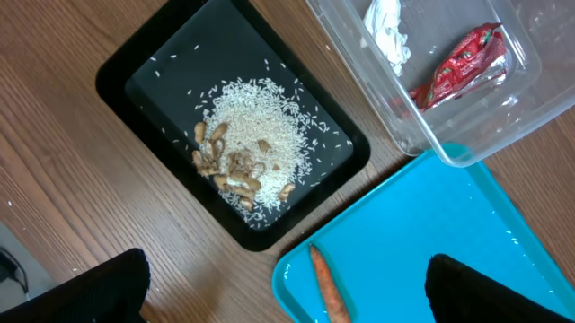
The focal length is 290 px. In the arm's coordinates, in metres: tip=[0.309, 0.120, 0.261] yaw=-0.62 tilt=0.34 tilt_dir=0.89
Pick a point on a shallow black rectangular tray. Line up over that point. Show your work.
Shallow black rectangular tray: pixel (135, 95)
Spot straight below the gripper: (282, 165)
Error right in the picture: about -0.179 m
Error up in the picture: about 0.084 m
Picture right, in the arm's axes = (cos(yaw), sin(yaw)) = (cos(-0.62), sin(-0.62)) = (0.814, -0.581)
Picture up, in the arm's axes = (-sin(yaw), cos(yaw)) = (0.581, 0.814)
Move = error right * picture right + error up * picture up = -0.179 * (0.814, -0.581) + 0.084 * (0.581, 0.814) = (-0.097, 0.172) m
New position = tip + move = (0.309, 0.120) + (-0.097, 0.172) = (0.212, 0.292) m
Length of the move = sqrt((-0.097)^2 + 0.172^2) = 0.197 m
Lined up to begin with (within 0.02 m)? 0.197 >= 0.02, so no
